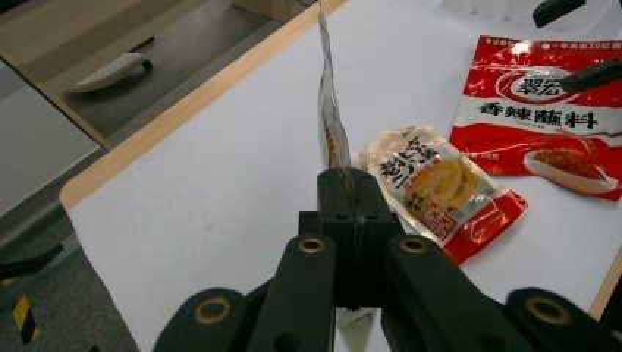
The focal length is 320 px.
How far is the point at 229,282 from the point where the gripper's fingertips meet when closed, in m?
0.244

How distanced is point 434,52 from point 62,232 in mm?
1439

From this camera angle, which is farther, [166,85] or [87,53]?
[166,85]

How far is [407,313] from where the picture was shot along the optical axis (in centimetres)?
6.6

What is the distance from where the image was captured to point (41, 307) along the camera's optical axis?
1066 mm

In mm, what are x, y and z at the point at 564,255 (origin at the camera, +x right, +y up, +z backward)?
(217, -69, -269)

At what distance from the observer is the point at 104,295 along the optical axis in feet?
3.413

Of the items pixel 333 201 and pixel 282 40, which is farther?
pixel 282 40

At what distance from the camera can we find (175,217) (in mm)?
376

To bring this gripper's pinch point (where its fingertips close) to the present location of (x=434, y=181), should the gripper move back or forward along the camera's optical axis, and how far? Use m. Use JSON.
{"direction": "forward", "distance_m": 0.198}

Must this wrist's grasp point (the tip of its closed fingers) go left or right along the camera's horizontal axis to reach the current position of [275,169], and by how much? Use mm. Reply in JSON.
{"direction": "left", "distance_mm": 53}

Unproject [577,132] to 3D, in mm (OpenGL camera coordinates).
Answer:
(271, 43, -319)

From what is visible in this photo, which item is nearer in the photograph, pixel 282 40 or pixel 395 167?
pixel 395 167

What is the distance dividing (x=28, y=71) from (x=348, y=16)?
3.872 feet

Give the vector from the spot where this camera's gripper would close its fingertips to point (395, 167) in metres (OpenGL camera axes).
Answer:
(0.082, 0.015, -0.232)

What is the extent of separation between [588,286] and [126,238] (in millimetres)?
456

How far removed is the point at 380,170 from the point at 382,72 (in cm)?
18.0

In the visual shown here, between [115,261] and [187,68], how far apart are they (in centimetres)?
156.6

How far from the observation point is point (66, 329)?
100.0 centimetres

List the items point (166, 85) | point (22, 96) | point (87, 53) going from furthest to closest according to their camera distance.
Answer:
point (166, 85) → point (87, 53) → point (22, 96)

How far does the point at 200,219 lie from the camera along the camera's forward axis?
1.206ft

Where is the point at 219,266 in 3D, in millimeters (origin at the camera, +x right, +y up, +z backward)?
(-94, -94, -328)

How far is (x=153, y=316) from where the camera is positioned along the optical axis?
12.23 inches

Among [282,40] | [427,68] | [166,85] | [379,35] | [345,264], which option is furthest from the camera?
[166,85]

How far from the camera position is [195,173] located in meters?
0.411

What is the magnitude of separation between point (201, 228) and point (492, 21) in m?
0.505

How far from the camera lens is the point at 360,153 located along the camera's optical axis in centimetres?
36.4
